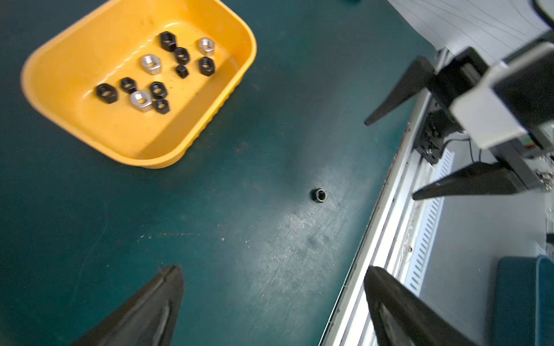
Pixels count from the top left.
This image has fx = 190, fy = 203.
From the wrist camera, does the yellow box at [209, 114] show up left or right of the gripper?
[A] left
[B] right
[A] left
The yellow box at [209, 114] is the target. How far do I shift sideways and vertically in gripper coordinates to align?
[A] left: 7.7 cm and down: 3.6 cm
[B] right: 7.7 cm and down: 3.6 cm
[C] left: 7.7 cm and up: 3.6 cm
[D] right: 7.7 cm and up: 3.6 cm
[C] left: 7.7 cm and up: 3.6 cm
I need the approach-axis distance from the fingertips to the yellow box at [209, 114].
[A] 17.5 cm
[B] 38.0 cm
[A] 17.5 cm
